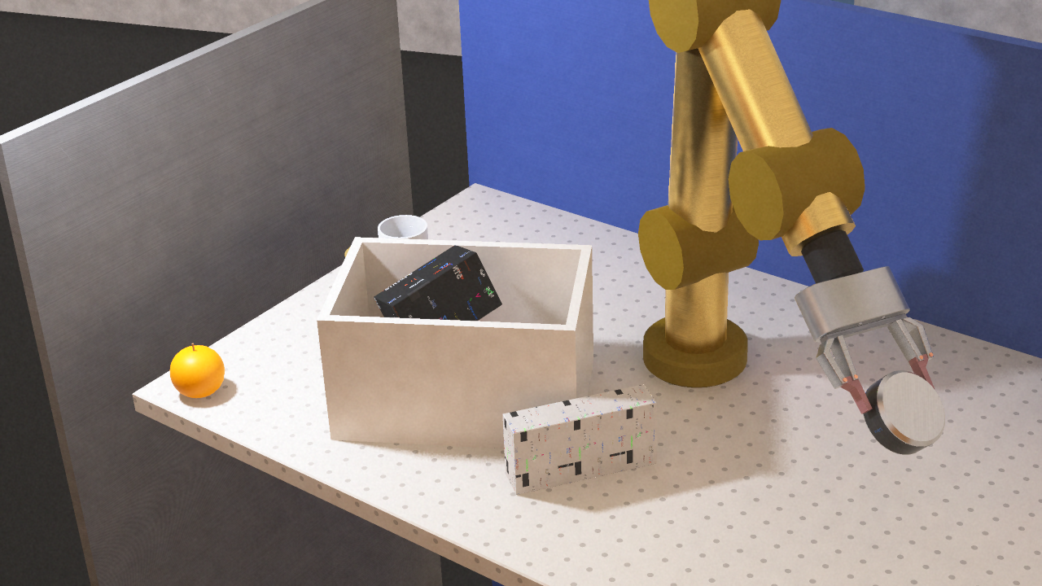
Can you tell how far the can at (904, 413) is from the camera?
~5.4 feet
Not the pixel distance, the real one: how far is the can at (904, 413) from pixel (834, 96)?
~1.8 feet
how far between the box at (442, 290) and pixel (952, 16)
~10.9 feet
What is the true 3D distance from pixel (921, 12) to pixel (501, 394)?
~11.0 feet
